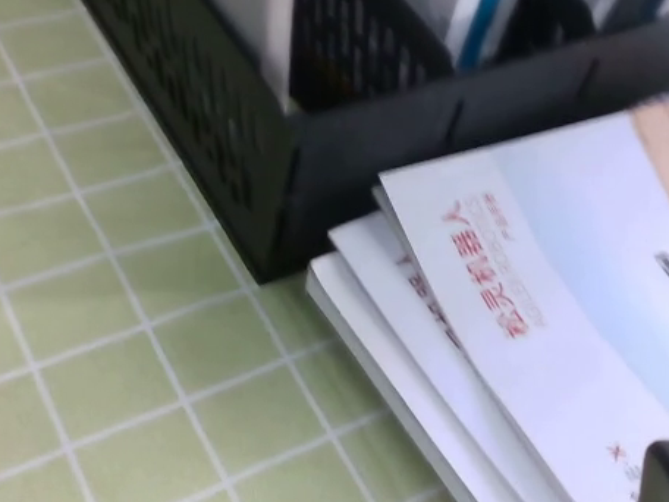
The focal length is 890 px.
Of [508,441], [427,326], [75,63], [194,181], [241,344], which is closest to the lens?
[508,441]

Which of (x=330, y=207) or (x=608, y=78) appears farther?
(x=608, y=78)

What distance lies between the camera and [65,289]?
1.334ft

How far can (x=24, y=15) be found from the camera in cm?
51.7

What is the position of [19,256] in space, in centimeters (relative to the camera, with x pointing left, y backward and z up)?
(14.3, -41.4, -0.3)

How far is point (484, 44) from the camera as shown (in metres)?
0.438

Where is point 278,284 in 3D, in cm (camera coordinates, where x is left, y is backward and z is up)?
(2.7, -42.6, -1.6)

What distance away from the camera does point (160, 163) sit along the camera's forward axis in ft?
1.521

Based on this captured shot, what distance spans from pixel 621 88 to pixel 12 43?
32.5 centimetres

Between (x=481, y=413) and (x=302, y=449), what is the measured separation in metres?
0.080

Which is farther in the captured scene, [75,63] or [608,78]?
[75,63]

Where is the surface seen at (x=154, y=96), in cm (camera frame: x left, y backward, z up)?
(9.4, -47.7, 8.1)

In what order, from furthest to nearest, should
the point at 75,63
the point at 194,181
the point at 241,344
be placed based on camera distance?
1. the point at 75,63
2. the point at 194,181
3. the point at 241,344

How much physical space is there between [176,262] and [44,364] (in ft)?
0.254

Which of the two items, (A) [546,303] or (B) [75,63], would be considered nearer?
(A) [546,303]

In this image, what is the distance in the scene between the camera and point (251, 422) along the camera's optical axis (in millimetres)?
378

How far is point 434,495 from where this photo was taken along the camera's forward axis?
0.370 m

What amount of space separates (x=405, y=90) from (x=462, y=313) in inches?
3.71

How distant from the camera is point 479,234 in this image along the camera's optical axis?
0.393 meters

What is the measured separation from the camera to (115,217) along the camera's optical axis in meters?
0.436

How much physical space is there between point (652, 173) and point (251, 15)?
21.2 centimetres

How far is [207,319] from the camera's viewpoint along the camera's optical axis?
40.8cm

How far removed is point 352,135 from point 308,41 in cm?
15.1
